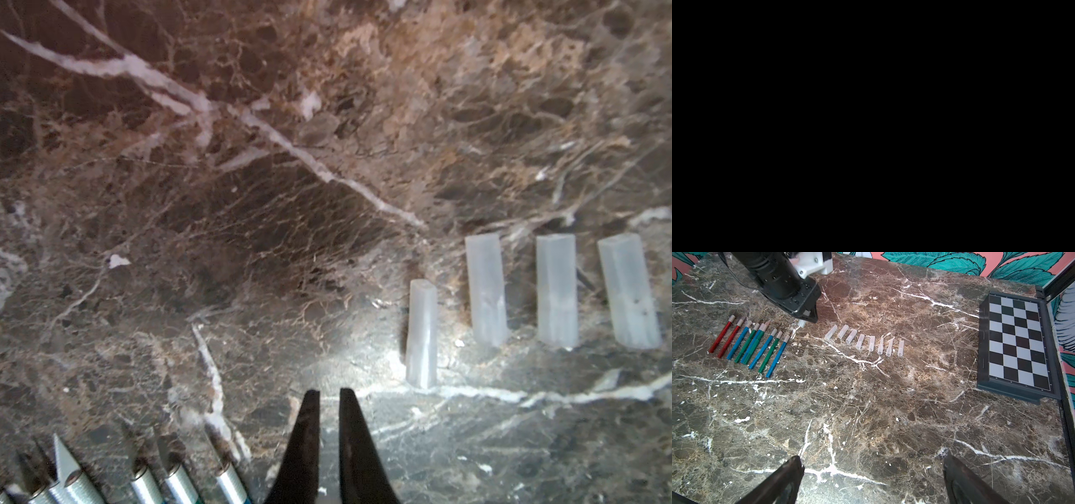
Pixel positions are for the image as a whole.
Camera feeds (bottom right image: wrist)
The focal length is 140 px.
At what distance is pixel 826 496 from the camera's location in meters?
0.248

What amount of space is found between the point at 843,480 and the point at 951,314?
45.7 cm

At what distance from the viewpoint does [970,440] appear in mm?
275

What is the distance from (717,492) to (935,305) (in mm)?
622

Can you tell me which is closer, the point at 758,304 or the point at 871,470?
the point at 871,470

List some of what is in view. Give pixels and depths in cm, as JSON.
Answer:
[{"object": "marble table", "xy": [868, 415], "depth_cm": 29.7}, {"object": "checkerboard", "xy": [1018, 343], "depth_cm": 30.9}]

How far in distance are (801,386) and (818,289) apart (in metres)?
0.191

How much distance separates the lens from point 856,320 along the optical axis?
15.37 inches

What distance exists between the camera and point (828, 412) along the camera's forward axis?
0.988 ft

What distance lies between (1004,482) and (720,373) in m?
0.634

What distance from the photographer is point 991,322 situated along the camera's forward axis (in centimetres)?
33.1

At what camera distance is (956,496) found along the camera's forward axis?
0.082 meters

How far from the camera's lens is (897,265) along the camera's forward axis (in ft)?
1.547

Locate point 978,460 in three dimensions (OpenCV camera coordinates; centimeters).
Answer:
(20.1, 13.8, 26.3)

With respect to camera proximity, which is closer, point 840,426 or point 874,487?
point 874,487

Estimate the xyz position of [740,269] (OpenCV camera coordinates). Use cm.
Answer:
(-44.4, -35.4, 47.9)

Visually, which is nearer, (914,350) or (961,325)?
(914,350)

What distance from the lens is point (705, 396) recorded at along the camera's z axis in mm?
318
